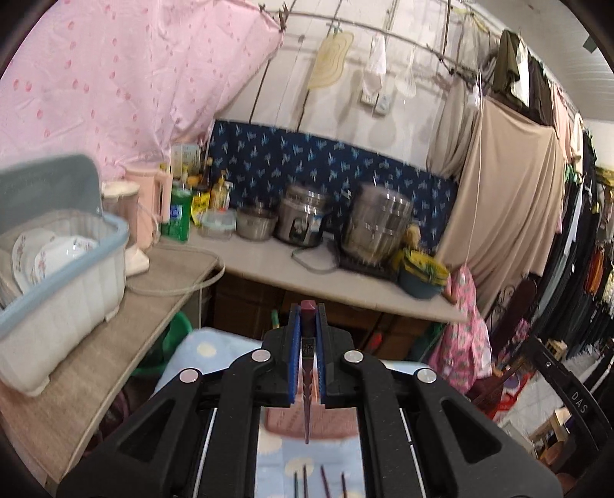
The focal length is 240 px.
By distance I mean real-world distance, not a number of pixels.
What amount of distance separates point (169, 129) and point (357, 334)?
1285 millimetres

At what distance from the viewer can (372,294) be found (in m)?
0.869

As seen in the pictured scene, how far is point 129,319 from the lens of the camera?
37.5 centimetres

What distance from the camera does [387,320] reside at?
98.0 centimetres

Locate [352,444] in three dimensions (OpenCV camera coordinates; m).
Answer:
(0.084, 0.370, 0.325)

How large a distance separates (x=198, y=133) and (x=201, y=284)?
2.891ft

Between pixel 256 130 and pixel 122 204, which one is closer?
pixel 122 204

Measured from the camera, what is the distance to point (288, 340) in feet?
0.303

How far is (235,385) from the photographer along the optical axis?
0.205 ft

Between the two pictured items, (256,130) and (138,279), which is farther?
(256,130)

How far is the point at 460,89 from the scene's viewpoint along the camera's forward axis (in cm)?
94.1

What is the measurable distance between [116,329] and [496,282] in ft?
5.741

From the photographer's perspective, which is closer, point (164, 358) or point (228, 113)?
point (164, 358)

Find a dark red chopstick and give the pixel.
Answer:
(307, 398)

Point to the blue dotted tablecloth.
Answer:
(276, 471)

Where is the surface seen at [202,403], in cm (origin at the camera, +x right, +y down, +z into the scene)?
(-3.6, 5.2, 6.1)

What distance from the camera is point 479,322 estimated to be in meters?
0.955

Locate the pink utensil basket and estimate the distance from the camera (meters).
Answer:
[284, 421], 0.306 meters

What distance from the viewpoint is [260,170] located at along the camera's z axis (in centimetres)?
122.6

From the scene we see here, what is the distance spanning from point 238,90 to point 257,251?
0.912 meters
